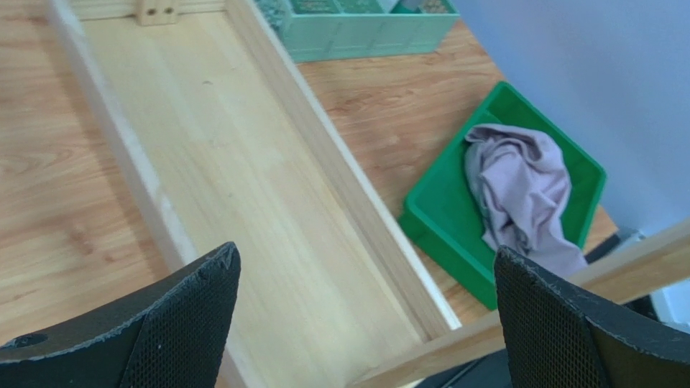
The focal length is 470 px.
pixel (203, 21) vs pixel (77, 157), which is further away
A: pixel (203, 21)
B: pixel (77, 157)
A
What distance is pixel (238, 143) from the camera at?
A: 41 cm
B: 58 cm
B
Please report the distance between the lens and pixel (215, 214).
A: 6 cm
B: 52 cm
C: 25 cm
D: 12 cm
B
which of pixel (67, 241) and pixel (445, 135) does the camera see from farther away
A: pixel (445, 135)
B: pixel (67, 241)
A
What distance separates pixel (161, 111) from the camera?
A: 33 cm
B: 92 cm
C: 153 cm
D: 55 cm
D
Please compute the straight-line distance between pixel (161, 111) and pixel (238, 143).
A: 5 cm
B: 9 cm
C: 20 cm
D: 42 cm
B
